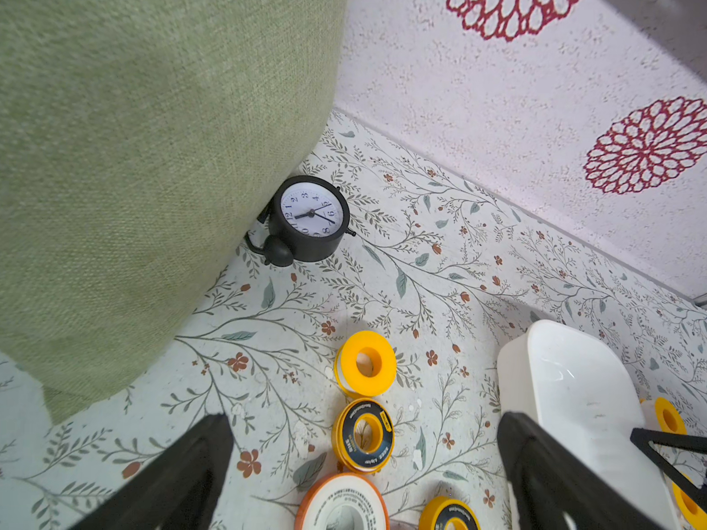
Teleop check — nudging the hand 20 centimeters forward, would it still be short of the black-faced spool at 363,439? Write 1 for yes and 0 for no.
0
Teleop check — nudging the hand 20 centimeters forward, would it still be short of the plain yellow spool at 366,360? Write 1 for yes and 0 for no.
0
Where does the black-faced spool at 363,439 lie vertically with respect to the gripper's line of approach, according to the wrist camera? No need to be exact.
The vertical component of the black-faced spool at 363,439's offset from the gripper axis, in the wrist image, is 18 centimeters down.
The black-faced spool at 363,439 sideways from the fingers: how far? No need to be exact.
The lateral move that lines the hand up with the black-faced spool at 363,439 is 1 centimeter left.
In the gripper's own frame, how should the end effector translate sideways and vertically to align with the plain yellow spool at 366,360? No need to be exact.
Aligning the claw with the plain yellow spool at 366,360 in the gripper's frame takes 1 centimeter left and 14 centimeters down.
